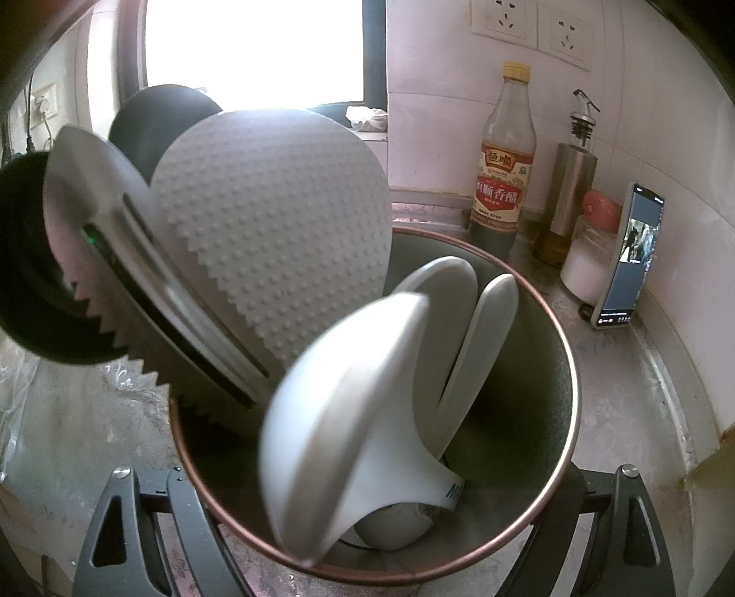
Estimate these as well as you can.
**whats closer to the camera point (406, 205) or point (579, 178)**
point (579, 178)

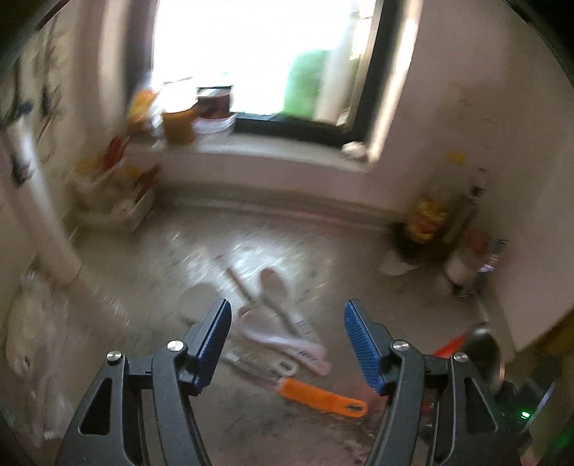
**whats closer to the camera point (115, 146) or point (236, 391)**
point (236, 391)

